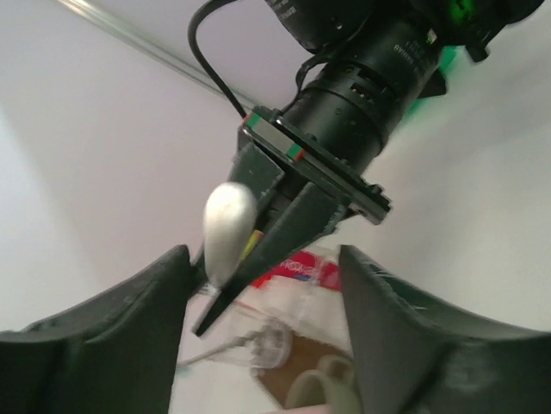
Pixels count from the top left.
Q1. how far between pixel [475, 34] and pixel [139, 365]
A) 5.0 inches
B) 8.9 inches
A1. B) 8.9 inches

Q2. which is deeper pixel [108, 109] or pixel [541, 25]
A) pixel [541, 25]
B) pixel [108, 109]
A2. B) pixel [108, 109]

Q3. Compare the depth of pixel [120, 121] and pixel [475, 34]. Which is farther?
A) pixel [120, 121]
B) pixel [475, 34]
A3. A) pixel [120, 121]

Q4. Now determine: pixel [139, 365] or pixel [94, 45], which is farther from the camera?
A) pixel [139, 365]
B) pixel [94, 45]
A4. B) pixel [94, 45]

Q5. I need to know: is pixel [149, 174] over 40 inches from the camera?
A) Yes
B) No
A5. B) No

